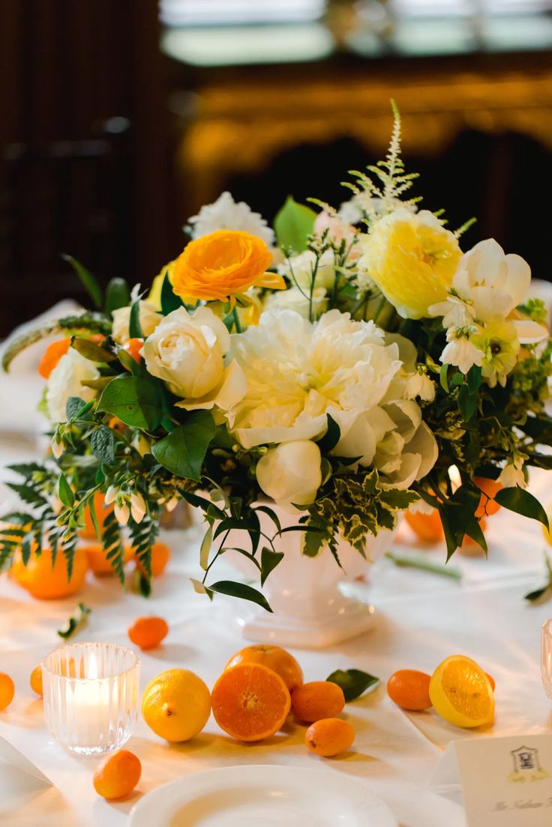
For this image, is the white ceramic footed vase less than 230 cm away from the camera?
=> yes
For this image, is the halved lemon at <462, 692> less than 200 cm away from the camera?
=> yes
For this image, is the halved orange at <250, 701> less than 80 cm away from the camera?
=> no
